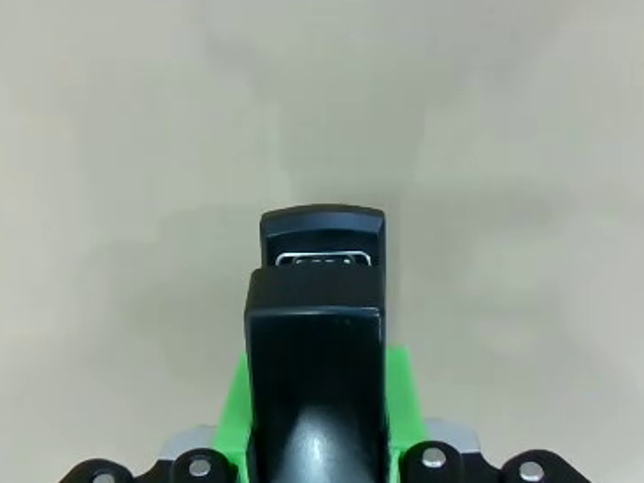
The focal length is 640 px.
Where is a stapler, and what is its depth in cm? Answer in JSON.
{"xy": [316, 339], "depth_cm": 12.0}
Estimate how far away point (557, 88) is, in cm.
19.1
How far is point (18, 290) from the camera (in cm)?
22.7
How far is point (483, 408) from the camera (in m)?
0.218
